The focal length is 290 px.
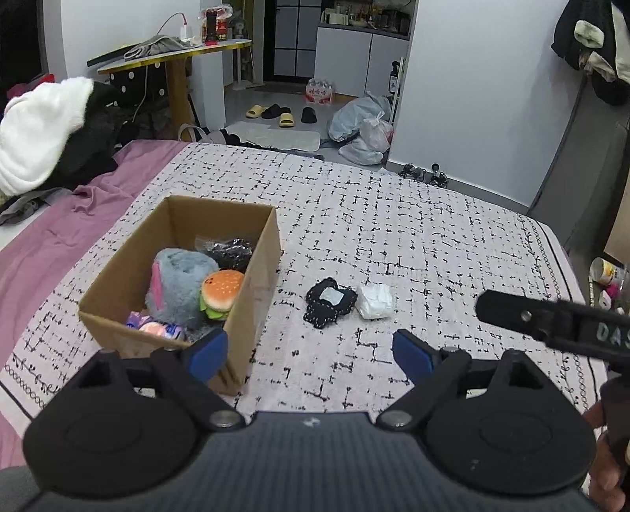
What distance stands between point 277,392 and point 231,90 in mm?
3033

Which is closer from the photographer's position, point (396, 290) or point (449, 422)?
point (449, 422)

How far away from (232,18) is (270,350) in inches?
125.80

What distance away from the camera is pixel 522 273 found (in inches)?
16.66

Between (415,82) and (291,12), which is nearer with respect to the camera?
(415,82)

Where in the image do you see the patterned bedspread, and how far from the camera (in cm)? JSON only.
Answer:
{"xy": [433, 221], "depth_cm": 49.9}

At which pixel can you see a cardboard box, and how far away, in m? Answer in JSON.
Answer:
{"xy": [252, 299], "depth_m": 0.271}

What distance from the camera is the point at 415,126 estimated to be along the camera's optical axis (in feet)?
4.318

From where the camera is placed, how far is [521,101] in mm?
996

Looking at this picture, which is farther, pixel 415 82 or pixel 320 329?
pixel 415 82

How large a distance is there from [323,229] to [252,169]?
23.8cm

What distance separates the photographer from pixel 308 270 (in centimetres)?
40.2

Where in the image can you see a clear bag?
(230, 252)

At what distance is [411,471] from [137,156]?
0.813 meters

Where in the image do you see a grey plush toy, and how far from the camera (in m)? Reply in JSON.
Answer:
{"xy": [177, 284], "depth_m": 0.273}

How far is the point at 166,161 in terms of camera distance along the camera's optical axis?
24.21 inches

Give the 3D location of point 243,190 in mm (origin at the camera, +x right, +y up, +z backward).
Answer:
(-125, 137, -532)

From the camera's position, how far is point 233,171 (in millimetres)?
585

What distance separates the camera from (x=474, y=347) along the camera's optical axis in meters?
0.324

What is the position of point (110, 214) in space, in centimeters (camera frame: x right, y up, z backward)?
(-40.4, 9.8, -48.7)

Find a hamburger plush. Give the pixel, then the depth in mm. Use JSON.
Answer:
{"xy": [221, 294], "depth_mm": 269}

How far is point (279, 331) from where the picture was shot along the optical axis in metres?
0.318

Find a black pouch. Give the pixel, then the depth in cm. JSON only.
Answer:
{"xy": [329, 303], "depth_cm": 34.0}
